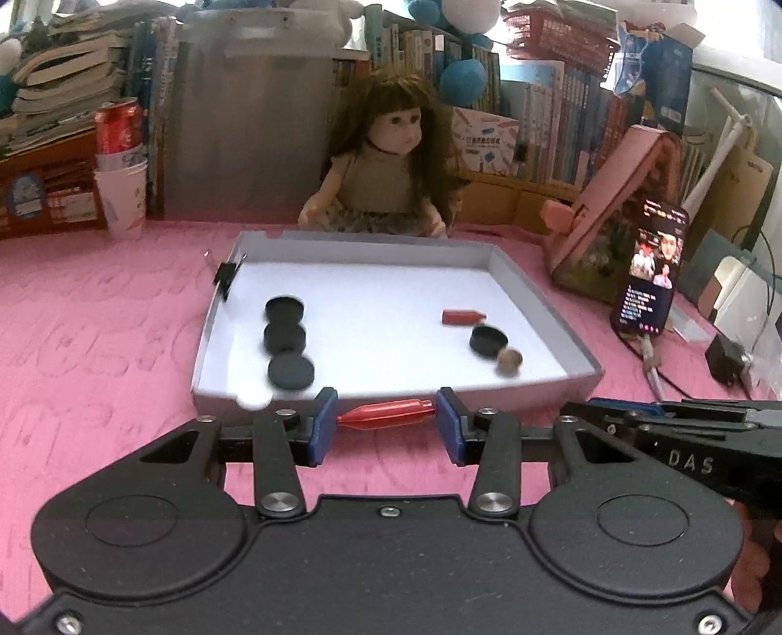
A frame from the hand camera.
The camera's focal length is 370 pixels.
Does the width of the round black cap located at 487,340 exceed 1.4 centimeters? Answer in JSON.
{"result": true}
